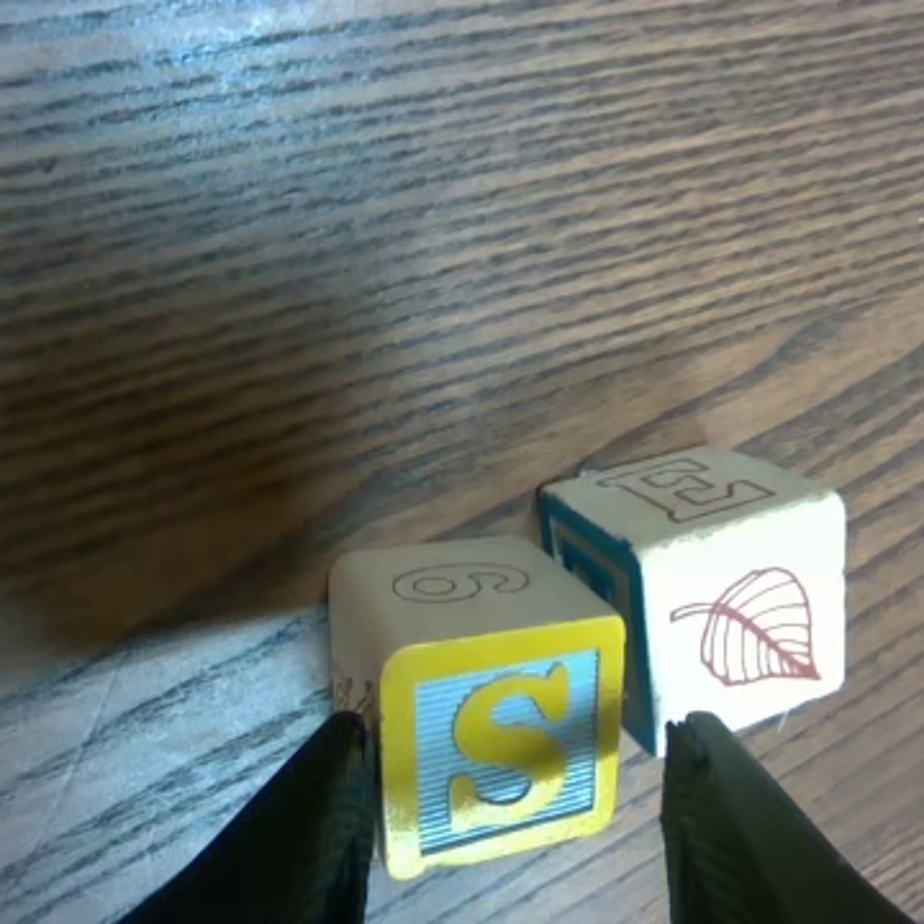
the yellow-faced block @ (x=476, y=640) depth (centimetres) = 8.9
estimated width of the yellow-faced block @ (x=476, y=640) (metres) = 0.028
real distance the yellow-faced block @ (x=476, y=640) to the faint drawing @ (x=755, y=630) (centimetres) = 3.7
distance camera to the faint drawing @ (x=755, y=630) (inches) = 4.1
